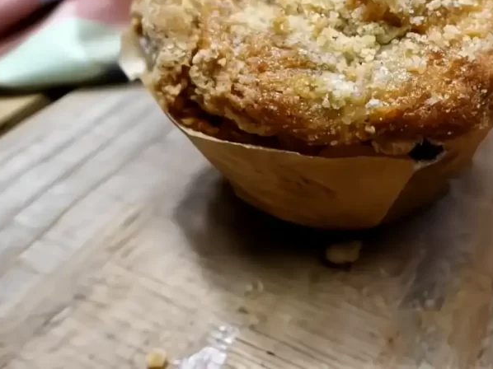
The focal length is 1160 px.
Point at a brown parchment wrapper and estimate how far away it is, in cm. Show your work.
Location: (321, 177)
Opposite edges: (121, 67), (438, 197)
Apparent size = sqrt((438 - 121)^2 + (197 - 67)^2) = 343 px
Actual size ≈ 6.5 cm
Distance = focal length * actual size / apparent size = 1160 * 6.5 / 343 = 22.0 cm
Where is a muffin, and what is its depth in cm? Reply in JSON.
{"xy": [333, 40], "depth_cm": 21.7}
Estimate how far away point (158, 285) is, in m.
0.223
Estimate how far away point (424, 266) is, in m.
0.229
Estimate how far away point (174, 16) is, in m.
0.221
